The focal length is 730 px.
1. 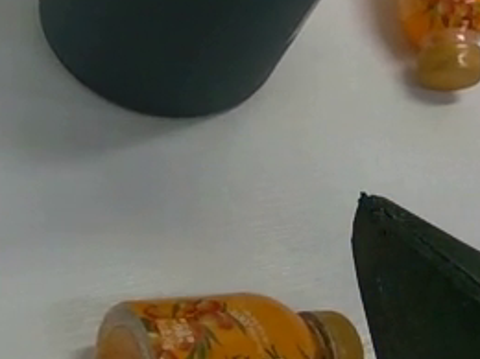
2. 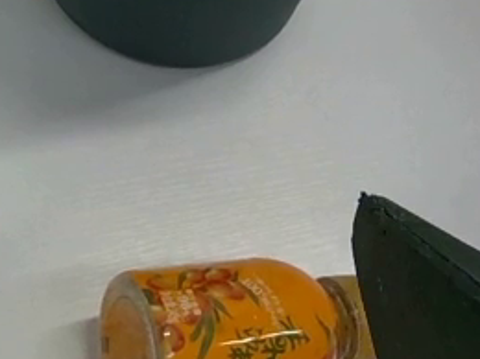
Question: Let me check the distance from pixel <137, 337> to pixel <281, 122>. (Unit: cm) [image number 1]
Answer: about 18.8 centimetres

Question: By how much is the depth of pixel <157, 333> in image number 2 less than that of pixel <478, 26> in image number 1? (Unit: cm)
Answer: 20.2 centimetres

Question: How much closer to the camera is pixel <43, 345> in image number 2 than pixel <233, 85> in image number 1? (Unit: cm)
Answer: 9.3 centimetres

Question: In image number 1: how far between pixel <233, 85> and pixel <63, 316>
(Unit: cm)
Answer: about 15.6 centimetres

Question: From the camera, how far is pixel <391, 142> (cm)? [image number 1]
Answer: about 45.7 centimetres

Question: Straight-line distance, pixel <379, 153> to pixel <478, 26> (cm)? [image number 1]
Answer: about 10.5 centimetres

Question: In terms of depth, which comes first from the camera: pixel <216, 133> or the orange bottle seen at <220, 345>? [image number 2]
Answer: the orange bottle seen at <220, 345>

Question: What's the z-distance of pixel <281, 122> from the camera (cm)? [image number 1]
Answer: about 44.0 centimetres

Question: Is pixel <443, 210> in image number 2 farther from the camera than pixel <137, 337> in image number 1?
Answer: yes

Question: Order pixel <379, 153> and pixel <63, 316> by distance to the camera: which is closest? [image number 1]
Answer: pixel <63, 316>

